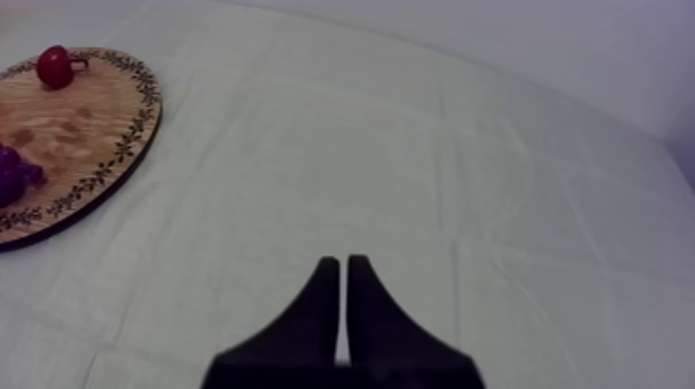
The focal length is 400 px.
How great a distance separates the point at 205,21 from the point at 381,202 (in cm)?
40.6

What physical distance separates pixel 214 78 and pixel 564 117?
512 mm

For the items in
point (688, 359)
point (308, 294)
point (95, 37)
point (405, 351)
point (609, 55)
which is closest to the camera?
point (405, 351)

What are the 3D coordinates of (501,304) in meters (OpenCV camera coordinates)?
(0.120, 0.092, 0.318)

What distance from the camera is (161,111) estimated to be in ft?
1.25

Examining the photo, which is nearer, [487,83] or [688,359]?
[688,359]

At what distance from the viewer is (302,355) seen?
62mm

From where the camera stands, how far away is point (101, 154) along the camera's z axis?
32.8cm

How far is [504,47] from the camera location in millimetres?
586

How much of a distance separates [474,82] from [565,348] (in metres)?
0.41

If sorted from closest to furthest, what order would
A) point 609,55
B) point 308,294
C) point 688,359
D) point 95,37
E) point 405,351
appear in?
point 405,351 < point 308,294 < point 688,359 < point 95,37 < point 609,55

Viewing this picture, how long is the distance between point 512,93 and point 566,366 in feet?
1.39

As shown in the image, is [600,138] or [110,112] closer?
[110,112]

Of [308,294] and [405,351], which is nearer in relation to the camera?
[405,351]

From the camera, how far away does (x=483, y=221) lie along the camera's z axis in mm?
382

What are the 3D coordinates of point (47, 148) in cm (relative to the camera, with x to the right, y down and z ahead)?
(-32.1, -4.9, 32.0)

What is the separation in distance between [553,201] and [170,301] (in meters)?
0.40

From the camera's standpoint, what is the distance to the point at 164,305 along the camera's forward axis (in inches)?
10.09

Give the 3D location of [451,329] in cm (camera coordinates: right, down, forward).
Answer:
(7.2, 10.3, 29.5)

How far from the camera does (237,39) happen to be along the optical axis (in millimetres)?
514

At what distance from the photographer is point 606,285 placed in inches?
14.08

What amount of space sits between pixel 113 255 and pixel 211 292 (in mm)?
89

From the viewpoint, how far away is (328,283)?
0.10 metres
